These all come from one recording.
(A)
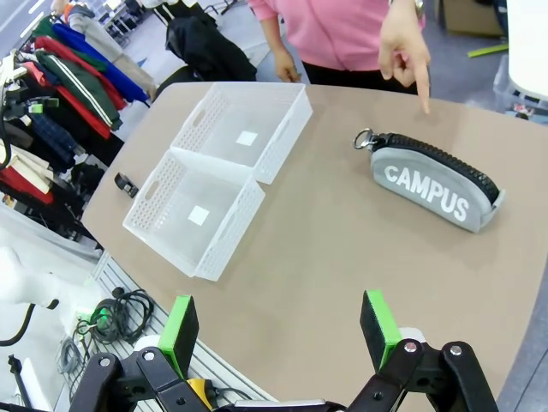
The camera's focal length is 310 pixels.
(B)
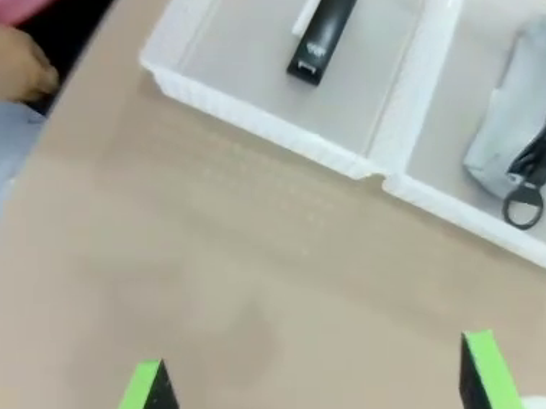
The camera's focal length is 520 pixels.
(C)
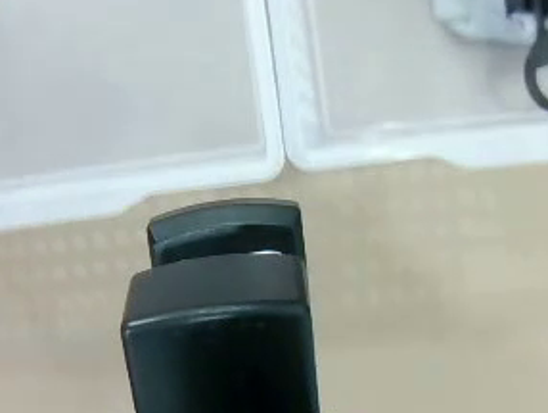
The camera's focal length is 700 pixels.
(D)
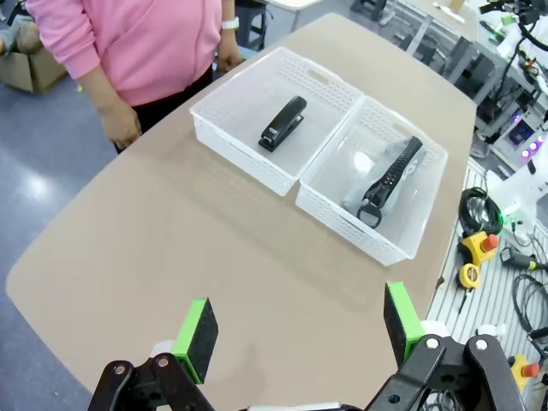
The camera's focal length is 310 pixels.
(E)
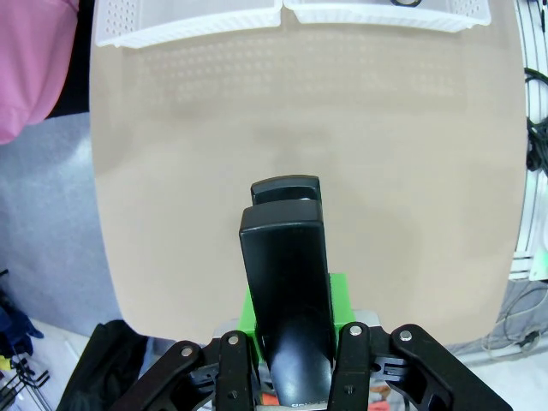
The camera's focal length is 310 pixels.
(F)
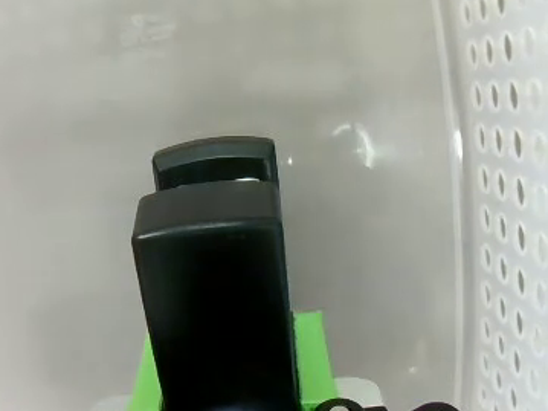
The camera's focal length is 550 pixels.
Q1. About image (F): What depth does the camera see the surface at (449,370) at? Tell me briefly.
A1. Depth: 184 millimeters.

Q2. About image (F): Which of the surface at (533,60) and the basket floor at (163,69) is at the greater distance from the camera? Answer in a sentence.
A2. The basket floor at (163,69) is deeper.

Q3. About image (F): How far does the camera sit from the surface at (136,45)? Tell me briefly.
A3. 164 millimeters from the camera.

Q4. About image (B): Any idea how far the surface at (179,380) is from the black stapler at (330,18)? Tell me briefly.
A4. 336 millimeters or so.

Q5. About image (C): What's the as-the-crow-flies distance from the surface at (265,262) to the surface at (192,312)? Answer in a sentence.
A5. The distance is about 16 millimeters.

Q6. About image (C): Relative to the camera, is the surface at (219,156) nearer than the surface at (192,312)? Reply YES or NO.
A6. NO

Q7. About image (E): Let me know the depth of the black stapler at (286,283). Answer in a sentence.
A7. The black stapler at (286,283) sits about 104 millimeters away.

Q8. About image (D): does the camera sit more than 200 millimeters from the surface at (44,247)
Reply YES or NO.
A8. YES

